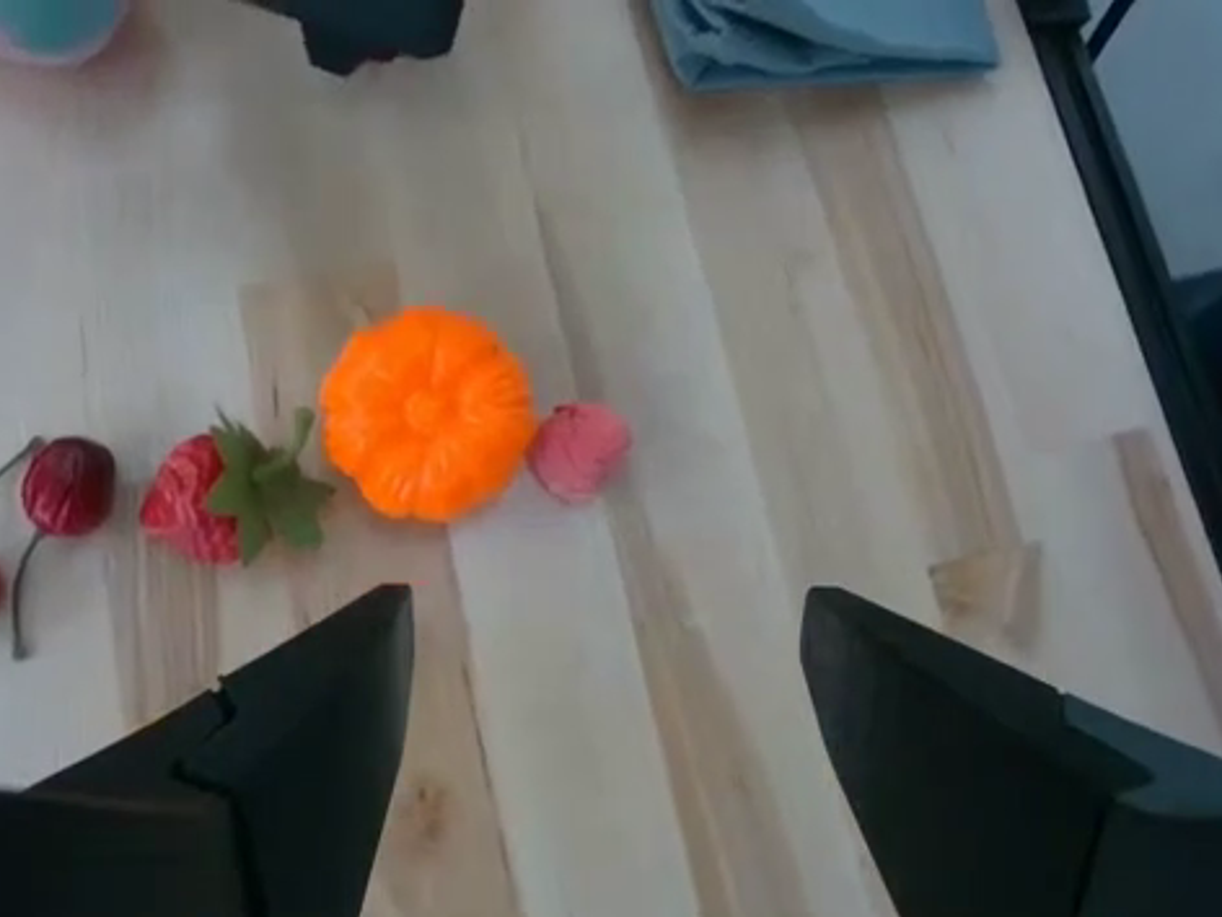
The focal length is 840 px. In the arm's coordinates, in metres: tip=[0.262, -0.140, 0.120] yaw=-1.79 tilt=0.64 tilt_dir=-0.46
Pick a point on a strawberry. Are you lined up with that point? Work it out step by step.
Strawberry: at (218, 493)
Spot straight below the gripper: (499, 666)
Gap right in the image ≈ -0.067 m
Gap up in the image ≈ 0.036 m
Image right, in the arm's axes = (cos(yaw), sin(yaw)) = (cos(-1.79), sin(-1.79)) = (-0.217, -0.976)
Image up, in the arm's axes = (-sin(yaw), cos(yaw)) = (0.976, -0.217)
Move = gap right × image right + gap up × image up = -0.067 × (-0.217, -0.976) + 0.036 × (0.976, -0.217) = (0.050, 0.058) m
Goal = tip + move = (0.262, -0.140) + (0.050, 0.058) = (0.312, -0.082) m
Distance to move = √(0.050² + 0.058²) = 0.077 m
Lined up (within 0.02 m)? 0.077 ≥ 0.02, so no
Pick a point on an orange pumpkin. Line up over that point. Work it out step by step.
Orange pumpkin: at (431, 413)
Spot straight below the gripper: (499, 666)
Gap right in the image ≈ -0.022 m
Gap up in the image ≈ 0.056 m
Image right, in the arm's axes = (cos(yaw), sin(yaw)) = (cos(-1.79), sin(-1.79)) = (-0.217, -0.976)
Image up, in the arm's axes = (-sin(yaw), cos(yaw)) = (0.976, -0.217)
Move = gap right × image right + gap up × image up = -0.022 × (-0.217, -0.976) + 0.056 × (0.976, -0.217) = (0.059, 0.009) m
Goal = tip + move = (0.262, -0.140) + (0.059, 0.009) = (0.321, -0.131) m
Distance to move = √(0.059² + 0.009²) = 0.060 m
Lined up before the move (within 0.02 m)? 0.060 ≥ 0.02, so no
